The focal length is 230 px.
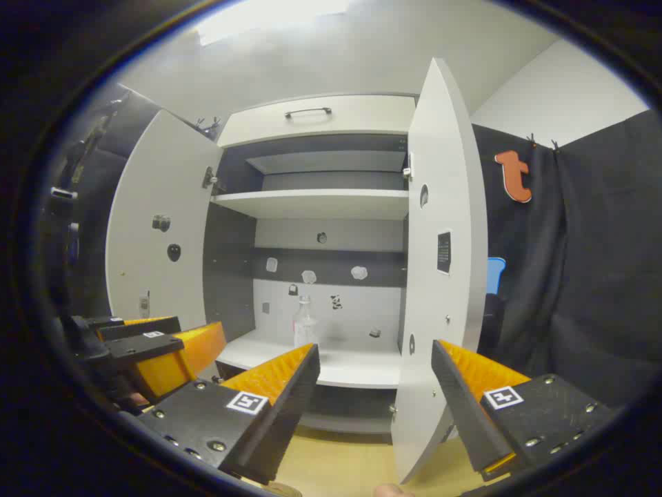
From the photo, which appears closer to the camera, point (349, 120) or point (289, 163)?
point (349, 120)

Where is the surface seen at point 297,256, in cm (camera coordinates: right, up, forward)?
(-11.8, -3.1, 77.2)

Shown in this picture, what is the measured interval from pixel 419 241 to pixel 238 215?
558 millimetres

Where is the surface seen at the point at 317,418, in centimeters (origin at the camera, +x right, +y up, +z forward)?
(-8.5, -65.9, 55.6)

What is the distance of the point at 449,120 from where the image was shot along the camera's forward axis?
0.164 m

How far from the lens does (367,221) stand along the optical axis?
2.395 feet

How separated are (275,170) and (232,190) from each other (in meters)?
0.187

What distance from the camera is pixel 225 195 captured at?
1.725ft

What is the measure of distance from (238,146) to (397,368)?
0.806 meters

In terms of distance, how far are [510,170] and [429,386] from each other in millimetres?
981

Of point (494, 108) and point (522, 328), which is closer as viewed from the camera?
point (522, 328)

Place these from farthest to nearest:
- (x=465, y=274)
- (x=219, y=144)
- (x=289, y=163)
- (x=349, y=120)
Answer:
(x=289, y=163)
(x=219, y=144)
(x=349, y=120)
(x=465, y=274)

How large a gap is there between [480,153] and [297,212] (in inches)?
31.07

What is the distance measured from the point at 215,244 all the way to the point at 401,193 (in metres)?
0.501

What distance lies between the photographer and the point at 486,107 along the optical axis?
1137mm

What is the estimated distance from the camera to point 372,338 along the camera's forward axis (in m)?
0.725

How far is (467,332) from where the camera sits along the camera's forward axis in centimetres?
13.7

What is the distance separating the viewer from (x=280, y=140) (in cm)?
48.1

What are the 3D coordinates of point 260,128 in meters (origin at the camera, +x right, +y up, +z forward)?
(-0.196, 0.342, 0.474)

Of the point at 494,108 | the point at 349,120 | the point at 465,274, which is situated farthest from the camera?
the point at 494,108

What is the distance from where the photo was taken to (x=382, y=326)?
0.721 metres

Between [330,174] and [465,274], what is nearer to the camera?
[465,274]

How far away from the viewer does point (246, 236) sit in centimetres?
71.3
